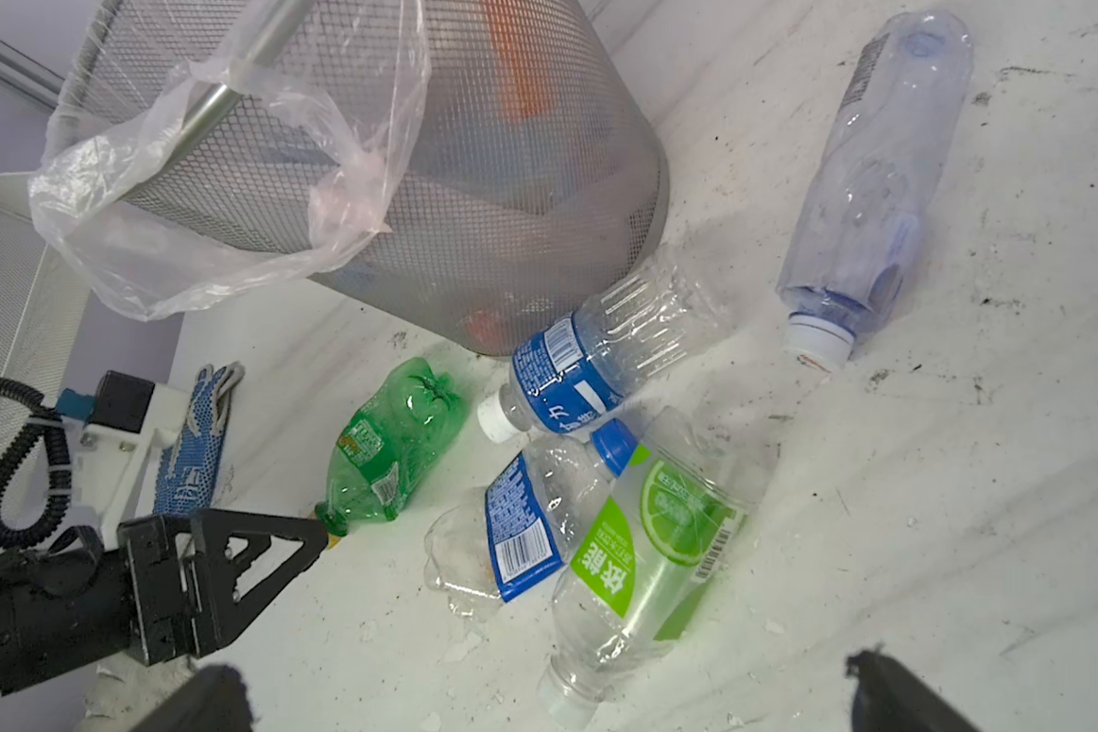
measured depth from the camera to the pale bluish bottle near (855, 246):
31.7 centimetres
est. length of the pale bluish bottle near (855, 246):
18.7 centimetres
